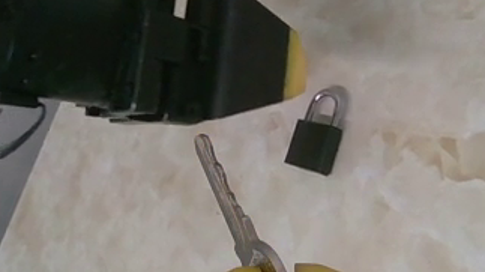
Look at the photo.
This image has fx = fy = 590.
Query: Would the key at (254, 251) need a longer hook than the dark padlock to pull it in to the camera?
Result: No.
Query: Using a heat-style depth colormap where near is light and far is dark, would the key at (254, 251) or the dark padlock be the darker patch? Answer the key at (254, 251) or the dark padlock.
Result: The dark padlock.
